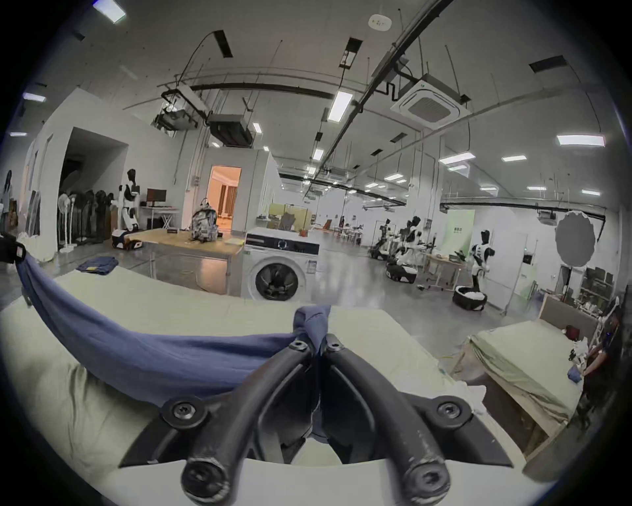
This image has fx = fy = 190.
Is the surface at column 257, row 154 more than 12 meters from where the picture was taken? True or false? False.
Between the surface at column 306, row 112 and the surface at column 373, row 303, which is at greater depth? surface at column 306, row 112
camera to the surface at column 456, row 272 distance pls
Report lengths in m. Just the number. 4.07
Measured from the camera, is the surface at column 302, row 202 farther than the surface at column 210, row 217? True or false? True.
